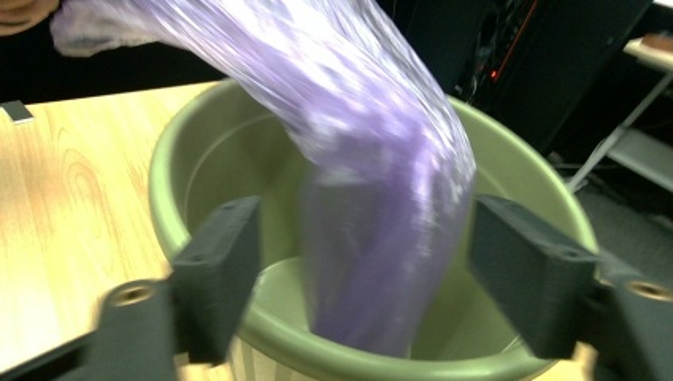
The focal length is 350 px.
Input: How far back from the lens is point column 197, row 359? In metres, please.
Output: Roughly 0.067 m
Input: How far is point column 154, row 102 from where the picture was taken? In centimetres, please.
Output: Roughly 51.5 cm
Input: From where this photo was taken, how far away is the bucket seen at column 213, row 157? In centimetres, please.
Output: Roughly 20.9 cm
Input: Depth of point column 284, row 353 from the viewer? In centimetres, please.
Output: Roughly 9.4 cm
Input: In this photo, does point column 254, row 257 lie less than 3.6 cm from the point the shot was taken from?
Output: No
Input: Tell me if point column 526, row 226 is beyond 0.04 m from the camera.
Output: Yes
